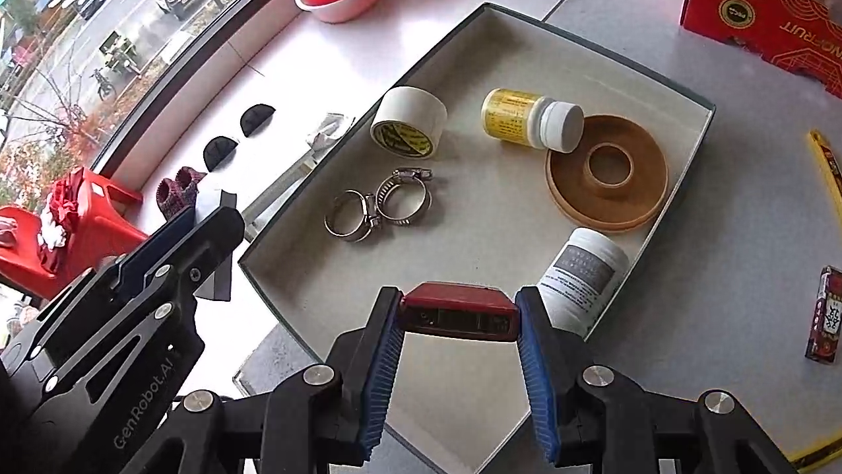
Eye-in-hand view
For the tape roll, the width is 45 millimetres.
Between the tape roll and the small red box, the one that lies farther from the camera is the tape roll.
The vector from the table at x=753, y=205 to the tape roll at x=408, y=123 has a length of 248 millimetres.
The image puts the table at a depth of 235 millimetres.
